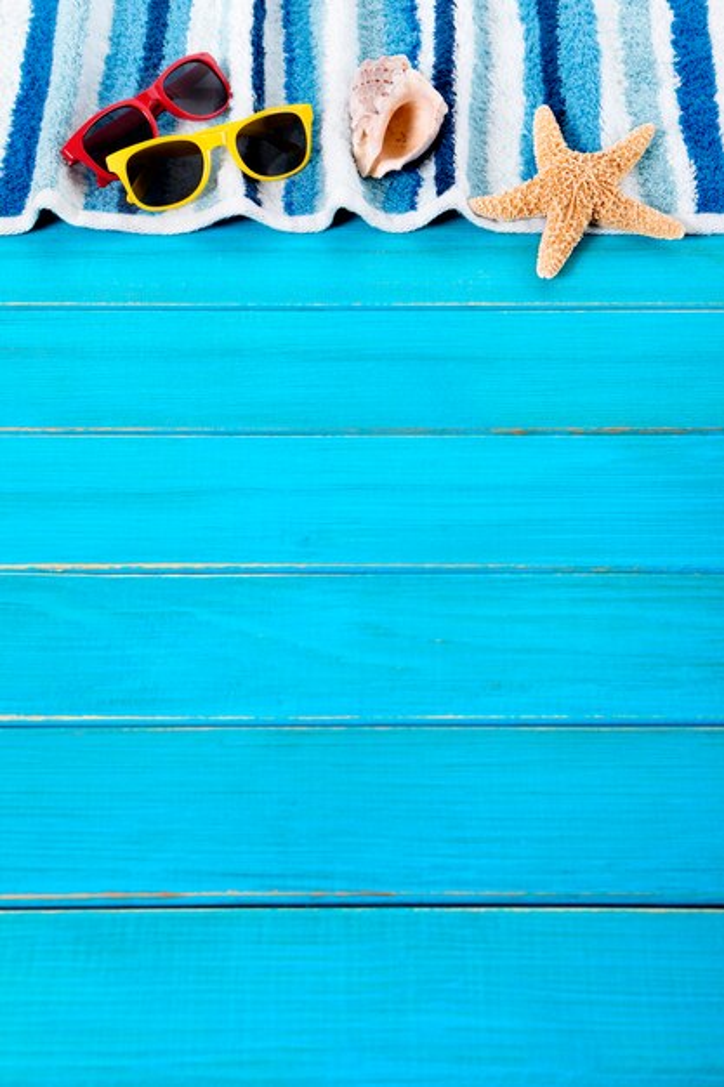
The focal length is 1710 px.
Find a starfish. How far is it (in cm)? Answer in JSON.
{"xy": [577, 193], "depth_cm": 120.7}
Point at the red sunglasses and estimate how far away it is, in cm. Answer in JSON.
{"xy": [143, 110], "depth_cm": 125.1}
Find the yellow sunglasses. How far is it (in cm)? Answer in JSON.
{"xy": [193, 157], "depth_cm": 124.3}
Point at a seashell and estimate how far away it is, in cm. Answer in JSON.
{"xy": [393, 115], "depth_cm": 124.6}
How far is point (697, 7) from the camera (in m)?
1.334
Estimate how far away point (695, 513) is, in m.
1.142
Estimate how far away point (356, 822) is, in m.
1.056
